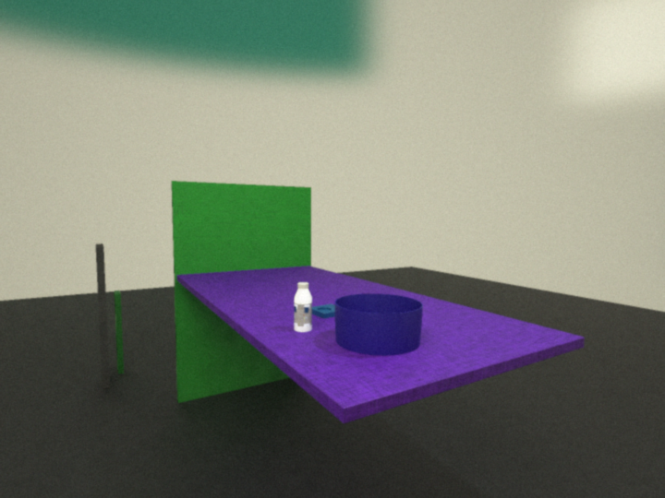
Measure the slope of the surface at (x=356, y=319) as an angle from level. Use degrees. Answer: approximately 89 deg
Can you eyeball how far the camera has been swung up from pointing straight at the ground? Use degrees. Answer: approximately 85 deg
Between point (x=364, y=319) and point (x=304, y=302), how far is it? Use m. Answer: approximately 0.228 m
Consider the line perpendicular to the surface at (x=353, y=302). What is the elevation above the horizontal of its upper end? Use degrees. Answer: approximately 1 deg
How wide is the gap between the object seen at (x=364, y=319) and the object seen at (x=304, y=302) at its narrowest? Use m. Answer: approximately 0.084 m
